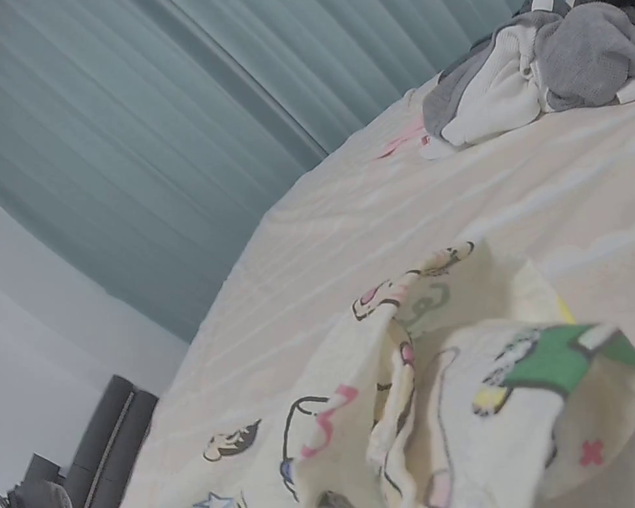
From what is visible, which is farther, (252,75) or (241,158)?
(241,158)

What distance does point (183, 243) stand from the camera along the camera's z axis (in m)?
2.01

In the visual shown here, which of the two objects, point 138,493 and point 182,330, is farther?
point 182,330

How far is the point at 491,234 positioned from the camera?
237mm

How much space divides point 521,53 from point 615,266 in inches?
12.08

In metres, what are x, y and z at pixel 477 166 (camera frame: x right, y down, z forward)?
(0.166, -0.103, 0.345)

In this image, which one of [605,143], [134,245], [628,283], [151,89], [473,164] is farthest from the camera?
[134,245]

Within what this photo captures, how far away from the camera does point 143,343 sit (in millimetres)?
2197

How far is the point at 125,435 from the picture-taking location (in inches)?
69.11

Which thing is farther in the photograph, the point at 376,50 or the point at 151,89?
the point at 151,89

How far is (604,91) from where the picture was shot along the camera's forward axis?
242 millimetres

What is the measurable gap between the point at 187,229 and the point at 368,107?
1149mm

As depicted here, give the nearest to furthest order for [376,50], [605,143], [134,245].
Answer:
[605,143], [376,50], [134,245]

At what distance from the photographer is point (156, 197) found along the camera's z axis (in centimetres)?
186.7

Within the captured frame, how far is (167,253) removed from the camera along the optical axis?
2.06 meters

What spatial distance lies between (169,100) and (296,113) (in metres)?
0.61

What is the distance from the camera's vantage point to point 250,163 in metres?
1.69

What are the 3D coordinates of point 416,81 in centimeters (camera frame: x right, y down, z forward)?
(36.3, -73.1, 134.6)

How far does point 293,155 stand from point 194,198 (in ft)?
1.94

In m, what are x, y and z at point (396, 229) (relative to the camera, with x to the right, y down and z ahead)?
(0.088, -0.030, 0.386)

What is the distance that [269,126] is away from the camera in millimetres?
1579

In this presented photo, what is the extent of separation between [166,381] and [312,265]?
2075 millimetres

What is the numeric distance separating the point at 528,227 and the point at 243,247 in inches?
72.36
